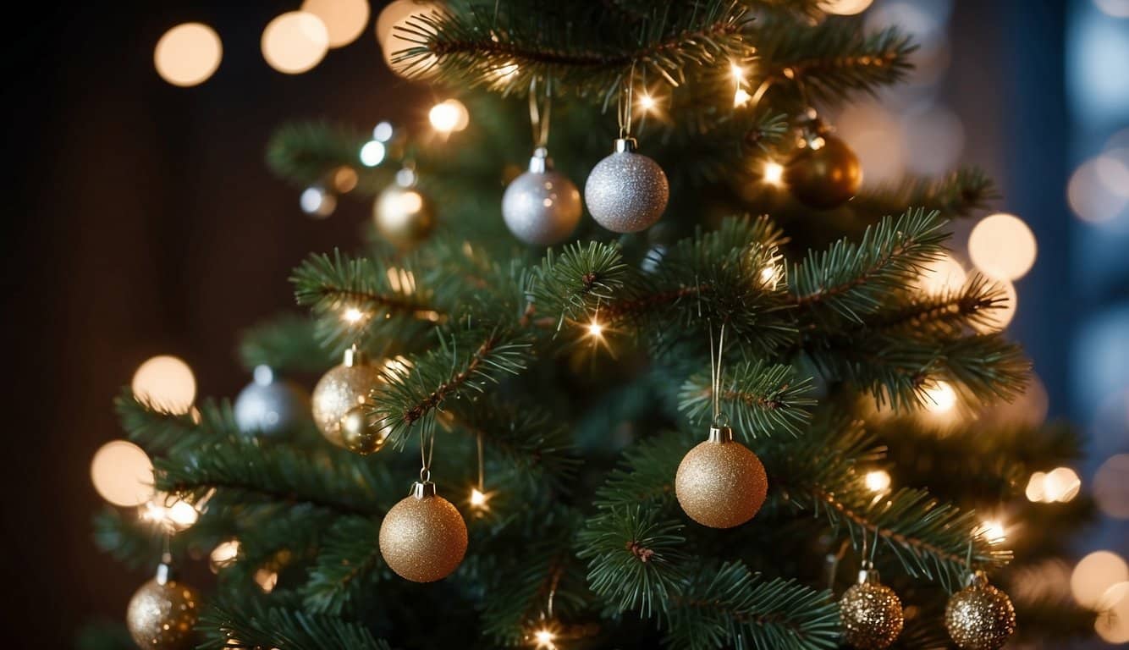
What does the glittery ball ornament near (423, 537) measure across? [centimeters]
~6 cm

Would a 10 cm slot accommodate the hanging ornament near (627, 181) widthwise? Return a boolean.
true

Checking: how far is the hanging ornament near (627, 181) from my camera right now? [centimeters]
~83 cm

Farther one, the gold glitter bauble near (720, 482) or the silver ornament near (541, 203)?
the silver ornament

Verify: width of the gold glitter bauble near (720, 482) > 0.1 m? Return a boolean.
false

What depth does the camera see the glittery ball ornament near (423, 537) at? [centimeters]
~78 cm

